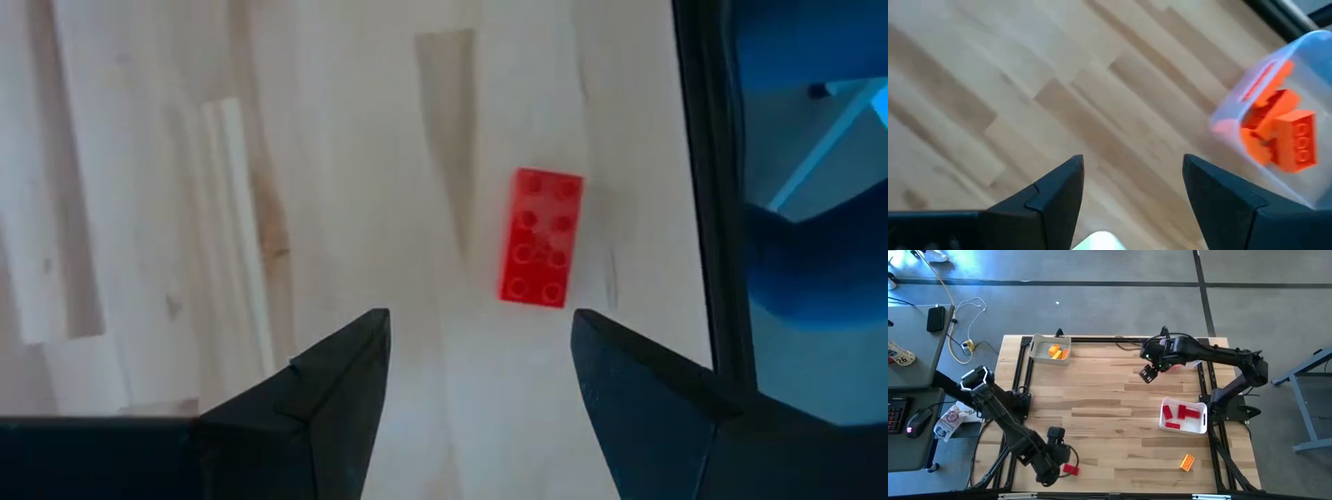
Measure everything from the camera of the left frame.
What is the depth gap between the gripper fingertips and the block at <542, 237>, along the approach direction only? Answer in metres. 0.106
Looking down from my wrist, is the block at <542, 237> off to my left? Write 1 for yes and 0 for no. 0
